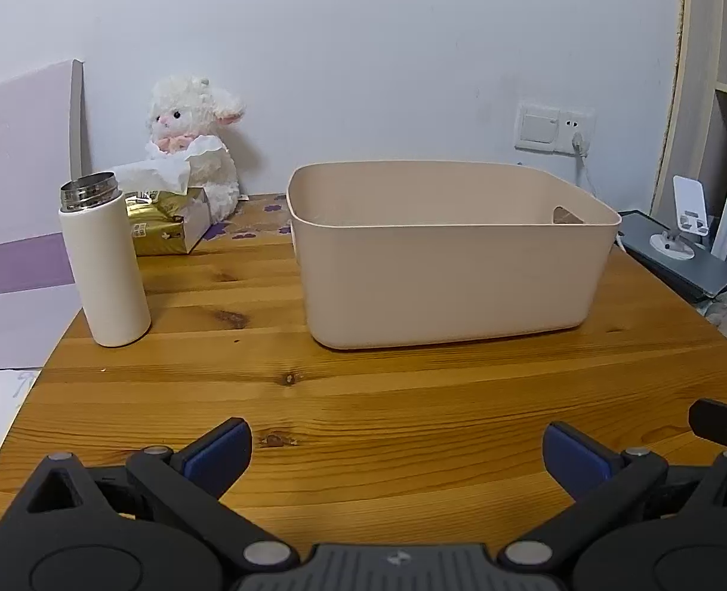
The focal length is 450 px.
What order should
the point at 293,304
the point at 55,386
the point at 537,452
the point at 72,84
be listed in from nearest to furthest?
1. the point at 537,452
2. the point at 55,386
3. the point at 293,304
4. the point at 72,84

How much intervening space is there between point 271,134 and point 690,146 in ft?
2.985

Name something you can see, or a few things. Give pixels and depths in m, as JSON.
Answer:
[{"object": "plush lamb", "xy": [192, 137], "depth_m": 0.594}, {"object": "gold tissue box", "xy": [162, 223], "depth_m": 0.529}, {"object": "beige bin", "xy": [446, 253], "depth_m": 0.317}, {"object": "white bottle", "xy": [104, 262], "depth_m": 0.337}, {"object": "wooden tabletop", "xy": [398, 393], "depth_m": 0.332}]

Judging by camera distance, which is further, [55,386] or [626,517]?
[55,386]

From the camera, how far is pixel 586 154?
793 mm

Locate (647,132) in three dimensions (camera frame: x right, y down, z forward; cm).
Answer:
(60.7, -36.7, 78.2)

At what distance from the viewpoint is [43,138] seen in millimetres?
573

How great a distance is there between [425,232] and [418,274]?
3.4 centimetres

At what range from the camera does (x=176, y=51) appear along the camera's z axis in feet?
2.008

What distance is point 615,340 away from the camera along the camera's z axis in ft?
1.280

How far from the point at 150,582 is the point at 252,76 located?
74.5 cm

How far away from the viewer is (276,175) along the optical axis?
75.2 cm

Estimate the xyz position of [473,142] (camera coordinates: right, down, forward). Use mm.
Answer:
(196, -281, 766)

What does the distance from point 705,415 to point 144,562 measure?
0.714 feet

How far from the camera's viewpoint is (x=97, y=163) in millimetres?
681

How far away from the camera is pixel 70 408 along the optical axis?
303mm

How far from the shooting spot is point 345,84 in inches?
27.07

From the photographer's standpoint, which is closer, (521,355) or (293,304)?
(521,355)
